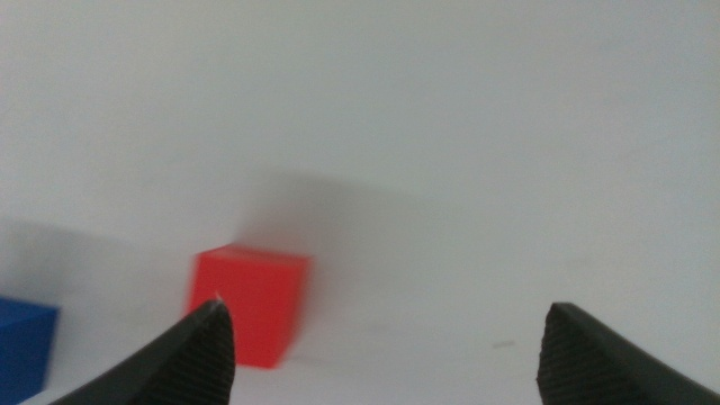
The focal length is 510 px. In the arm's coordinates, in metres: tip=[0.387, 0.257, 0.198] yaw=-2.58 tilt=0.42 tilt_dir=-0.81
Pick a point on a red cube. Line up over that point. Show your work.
Red cube: pixel (250, 304)
Spot straight below the gripper: (398, 274)
Gap right in the image ~ -0.060 m
Gap up in the image ~ -0.006 m
Image right, in the arm's axes = (cos(yaw), sin(yaw)) = (cos(-2.58), sin(-2.58)) = (-0.846, -0.533)
Image up, in the arm's axes = (-sin(yaw), cos(yaw)) = (0.533, -0.846)
Move = gap right * image right + gap up * image up = -0.060 * (-0.846, -0.533) + (-0.006) * (0.533, -0.846) = (0.048, 0.037) m
Goal = tip + move = (0.387, 0.257) + (0.048, 0.037) = (0.435, 0.294) m
Length of the move = sqrt(0.048**2 + 0.037**2) = 0.061 m
Lined up before the move (within 0.02 m)? 0.061 >= 0.02, so no
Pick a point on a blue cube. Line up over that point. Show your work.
Blue cube: pixel (21, 343)
Spot straight below the gripper: (398, 274)
Gap right in the image ~ -0.197 m
Gap up in the image ~ -0.035 m
Image right, in the arm's axes = (cos(yaw), sin(yaw)) = (cos(-2.58), sin(-2.58)) = (-0.846, -0.533)
Image up, in the arm's axes = (-sin(yaw), cos(yaw)) = (0.533, -0.846)
Move = gap right * image right + gap up * image up = -0.197 * (-0.846, -0.533) + (-0.035) * (0.533, -0.846) = (0.148, 0.135) m
Goal = tip + move = (0.387, 0.257) + (0.148, 0.135) = (0.535, 0.392) m
Length of the move = sqrt(0.148**2 + 0.135**2) = 0.200 m
Lined up before the move (within 0.02 m)? 0.200 >= 0.02, so no
